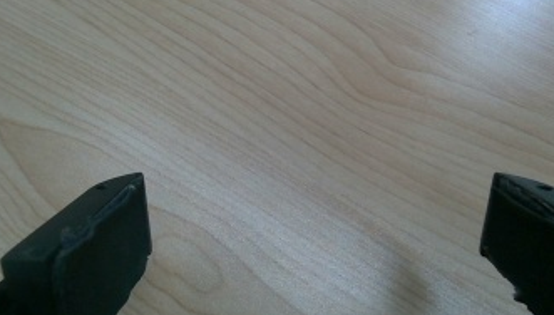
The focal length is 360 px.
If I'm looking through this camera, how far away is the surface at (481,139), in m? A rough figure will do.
The surface at (481,139) appears at a camera distance of 0.15 metres.
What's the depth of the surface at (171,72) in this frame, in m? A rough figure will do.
The surface at (171,72) has a depth from the camera of 0.15 metres.
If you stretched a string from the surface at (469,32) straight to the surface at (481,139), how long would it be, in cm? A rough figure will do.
From the surface at (469,32) to the surface at (481,139) it is 6 centimetres.
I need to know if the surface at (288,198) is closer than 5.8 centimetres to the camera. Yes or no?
no
